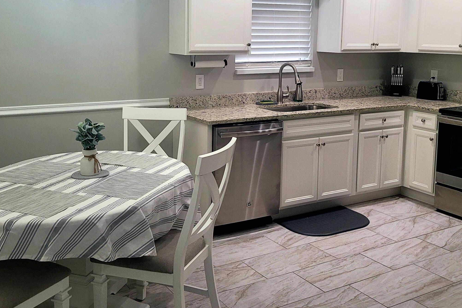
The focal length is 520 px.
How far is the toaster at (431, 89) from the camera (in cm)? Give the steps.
Edges: (417, 88), (445, 91)
True span ≈ 28.6 cm
Apparent span = √((445 − 417)² + (91 − 88)²) = 28 px
Distance = focal length × true span / apparent span = 520 × 28.6 / 28 = 531.1 cm
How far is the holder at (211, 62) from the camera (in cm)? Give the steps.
Edges: (190, 60), (227, 63)
True span ≈ 30.7 cm
Apparent span = √((227 − 190)² + (63 − 60)²) = 37 px
Distance = focal length × true span / apparent span = 520 × 30.7 / 37 = 431.5 cm
